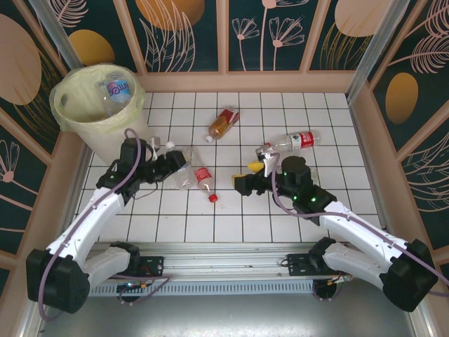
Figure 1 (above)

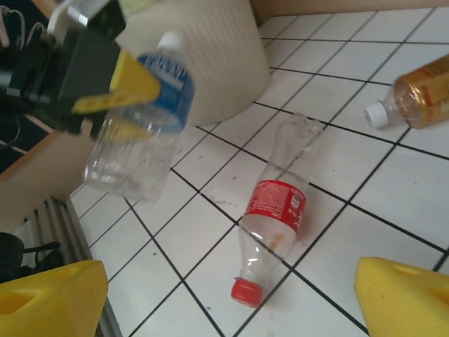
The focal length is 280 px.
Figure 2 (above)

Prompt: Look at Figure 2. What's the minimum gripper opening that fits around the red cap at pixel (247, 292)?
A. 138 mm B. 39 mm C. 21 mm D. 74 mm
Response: C

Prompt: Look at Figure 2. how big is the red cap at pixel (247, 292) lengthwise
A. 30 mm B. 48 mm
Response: A

